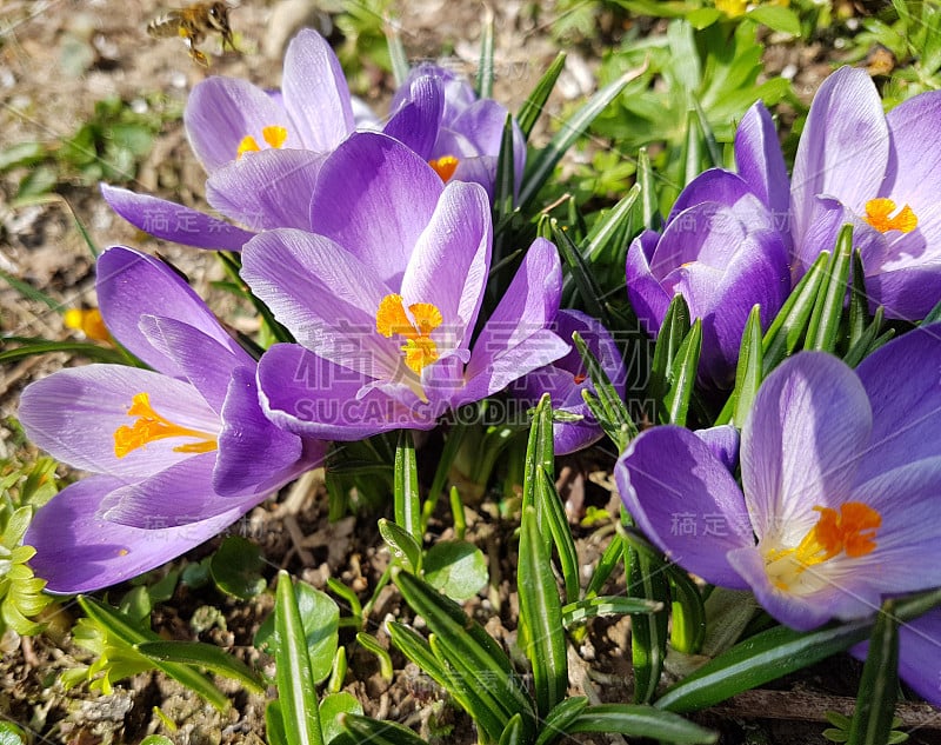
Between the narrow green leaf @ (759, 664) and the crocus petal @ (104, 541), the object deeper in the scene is the crocus petal.
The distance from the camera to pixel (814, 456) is 7.0 inches.
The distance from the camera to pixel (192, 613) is 9.5 inches.
